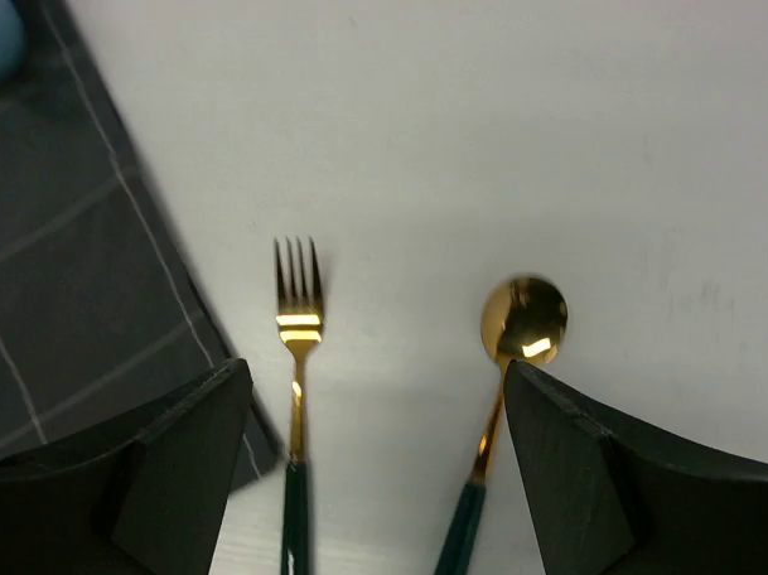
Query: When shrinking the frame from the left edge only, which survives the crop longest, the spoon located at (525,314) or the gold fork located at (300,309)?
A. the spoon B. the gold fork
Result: A
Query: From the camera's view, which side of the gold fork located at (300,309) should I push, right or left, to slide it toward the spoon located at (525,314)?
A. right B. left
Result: B
